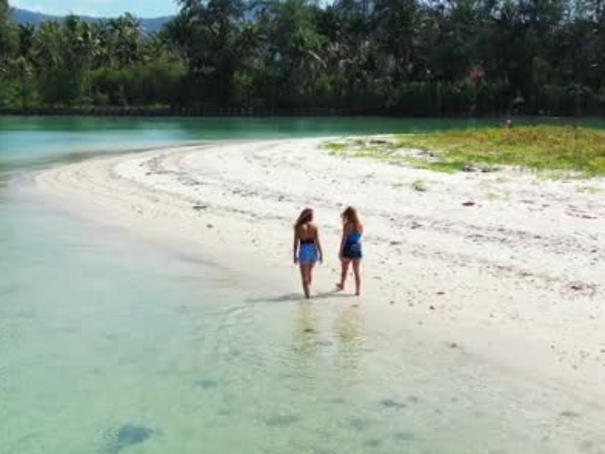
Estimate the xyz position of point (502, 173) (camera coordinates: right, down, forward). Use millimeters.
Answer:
(5861, -1582, 24172)

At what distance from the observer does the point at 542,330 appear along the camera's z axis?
34.7 ft

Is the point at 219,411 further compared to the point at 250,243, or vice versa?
the point at 250,243

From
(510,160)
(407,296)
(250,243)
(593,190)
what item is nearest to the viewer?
(407,296)

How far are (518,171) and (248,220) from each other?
9442 millimetres

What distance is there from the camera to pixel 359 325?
11.1m

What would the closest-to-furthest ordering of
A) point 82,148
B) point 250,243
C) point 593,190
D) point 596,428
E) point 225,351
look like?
1. point 596,428
2. point 225,351
3. point 250,243
4. point 593,190
5. point 82,148

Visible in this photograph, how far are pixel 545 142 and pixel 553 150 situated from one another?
292cm

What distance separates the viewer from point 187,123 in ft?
261

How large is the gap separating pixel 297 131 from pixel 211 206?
143ft

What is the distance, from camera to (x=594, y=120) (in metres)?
79.4

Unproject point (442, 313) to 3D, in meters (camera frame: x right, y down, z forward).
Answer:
(1.97, 1.22, 11.51)

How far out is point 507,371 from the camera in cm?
949

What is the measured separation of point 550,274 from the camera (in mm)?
12909

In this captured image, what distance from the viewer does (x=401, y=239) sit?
1592 cm

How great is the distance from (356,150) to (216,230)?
1708 cm

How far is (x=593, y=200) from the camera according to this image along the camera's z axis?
61.7ft

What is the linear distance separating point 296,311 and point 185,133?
51.9 meters

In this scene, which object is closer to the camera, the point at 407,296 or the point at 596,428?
the point at 596,428

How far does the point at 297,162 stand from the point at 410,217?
12.8 metres

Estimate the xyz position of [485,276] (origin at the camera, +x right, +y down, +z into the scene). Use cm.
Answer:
(291, 79, 1308)

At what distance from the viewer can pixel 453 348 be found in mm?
10235

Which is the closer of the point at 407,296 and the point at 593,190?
the point at 407,296
